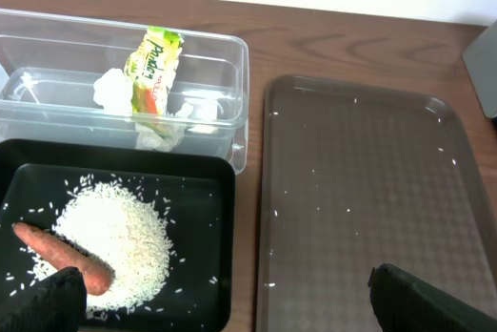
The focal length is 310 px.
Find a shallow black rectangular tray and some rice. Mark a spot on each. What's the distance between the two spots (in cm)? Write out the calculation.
Shallow black rectangular tray: pixel (28, 167), depth ≈ 37.1 cm
Rice: pixel (129, 243), depth ≈ 34.1 cm
Gap in the image plane ≈ 15.8 cm
Depth gap = 37.1 - 34.1 = 3.0 cm
Total distance = sqrt(gap in the image plane^2 + depth gap^2) = sqrt(15.8^2 + 3.0^2) = 16.1 cm
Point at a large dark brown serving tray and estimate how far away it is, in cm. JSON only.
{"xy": [374, 200], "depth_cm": 40.0}
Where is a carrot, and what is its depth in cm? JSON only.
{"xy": [53, 249], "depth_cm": 31.0}
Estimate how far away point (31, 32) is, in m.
0.374
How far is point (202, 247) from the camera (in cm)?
34.9
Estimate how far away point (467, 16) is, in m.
0.595
